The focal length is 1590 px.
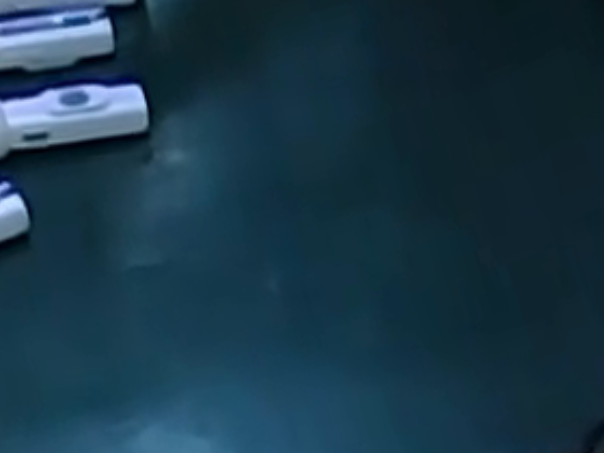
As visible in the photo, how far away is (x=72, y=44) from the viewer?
0.552m

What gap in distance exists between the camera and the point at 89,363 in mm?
446

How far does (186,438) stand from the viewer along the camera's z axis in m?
0.421

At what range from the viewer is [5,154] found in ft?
1.666

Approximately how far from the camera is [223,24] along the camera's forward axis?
30.40 inches

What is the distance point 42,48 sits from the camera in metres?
0.550

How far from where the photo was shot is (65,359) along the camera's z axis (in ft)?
1.464

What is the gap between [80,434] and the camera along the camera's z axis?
1.402 ft

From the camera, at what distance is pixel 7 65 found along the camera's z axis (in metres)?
0.548
